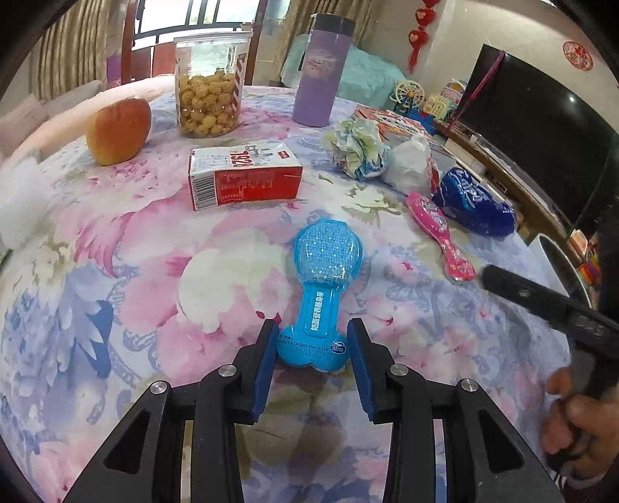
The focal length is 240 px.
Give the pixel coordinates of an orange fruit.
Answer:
[117,130]

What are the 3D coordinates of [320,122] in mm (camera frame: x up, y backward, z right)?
(224, -326, 12)

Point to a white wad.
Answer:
[410,163]

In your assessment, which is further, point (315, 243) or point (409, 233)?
point (409, 233)

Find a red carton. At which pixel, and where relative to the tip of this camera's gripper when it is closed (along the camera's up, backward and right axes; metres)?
(243, 178), offset (0.097, -0.028, -0.050)

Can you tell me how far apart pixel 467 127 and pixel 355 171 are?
1497 mm

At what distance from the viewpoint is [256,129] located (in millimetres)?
277

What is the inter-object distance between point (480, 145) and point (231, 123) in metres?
1.452

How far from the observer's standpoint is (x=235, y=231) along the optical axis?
6.13 inches

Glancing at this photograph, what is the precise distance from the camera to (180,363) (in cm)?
10.0

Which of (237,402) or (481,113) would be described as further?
(481,113)

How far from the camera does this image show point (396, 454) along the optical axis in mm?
45

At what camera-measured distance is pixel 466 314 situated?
156 mm

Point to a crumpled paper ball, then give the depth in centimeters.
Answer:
[358,149], 21.3 centimeters

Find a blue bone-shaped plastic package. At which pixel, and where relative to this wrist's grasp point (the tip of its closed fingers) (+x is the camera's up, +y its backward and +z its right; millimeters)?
(327, 255), offset (40, -5, 8)

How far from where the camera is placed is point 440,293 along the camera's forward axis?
0.531ft

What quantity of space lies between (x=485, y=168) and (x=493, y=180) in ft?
0.292

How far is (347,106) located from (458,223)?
411 millimetres

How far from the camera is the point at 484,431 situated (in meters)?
0.045

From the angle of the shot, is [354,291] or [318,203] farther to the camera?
[318,203]

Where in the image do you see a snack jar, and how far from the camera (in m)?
(208, 89), 0.204 m

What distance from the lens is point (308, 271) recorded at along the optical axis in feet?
0.426

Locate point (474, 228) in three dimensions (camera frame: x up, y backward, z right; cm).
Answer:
(4.0, -21.6, 17.7)
